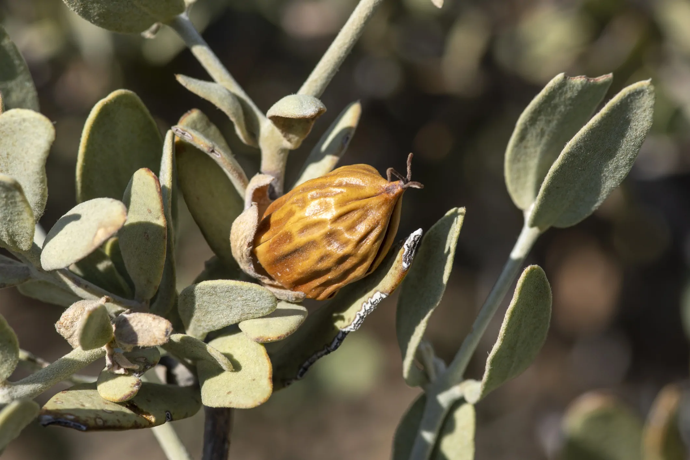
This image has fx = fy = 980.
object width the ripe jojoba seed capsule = 12 mm
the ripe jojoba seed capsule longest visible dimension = 19 mm
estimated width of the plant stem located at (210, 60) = 2 mm
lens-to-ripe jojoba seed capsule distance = 109 mm
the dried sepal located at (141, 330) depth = 102 mm
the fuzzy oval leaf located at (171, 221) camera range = 112 mm
